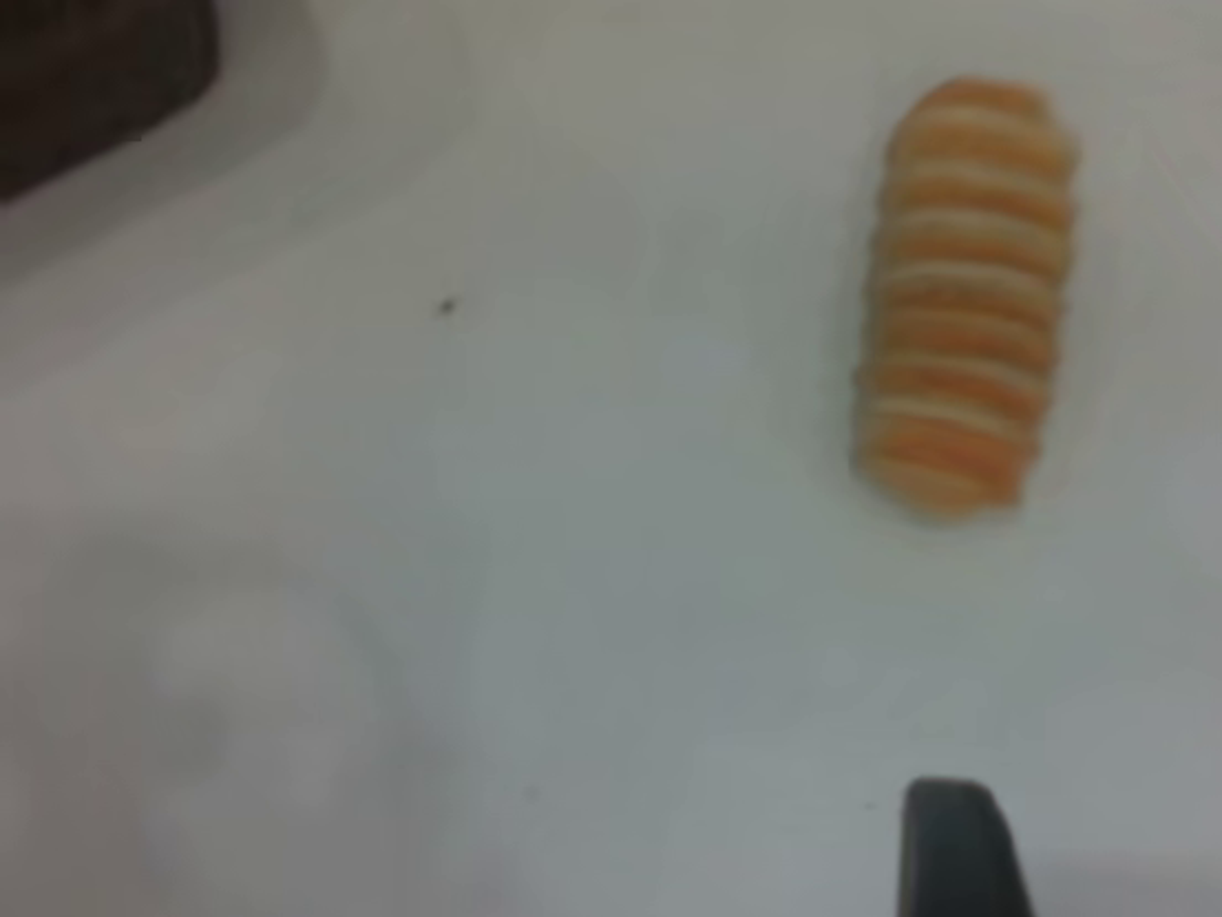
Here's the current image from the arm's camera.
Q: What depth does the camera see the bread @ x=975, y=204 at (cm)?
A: 42.6 centimetres
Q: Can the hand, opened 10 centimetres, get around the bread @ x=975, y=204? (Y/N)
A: Y
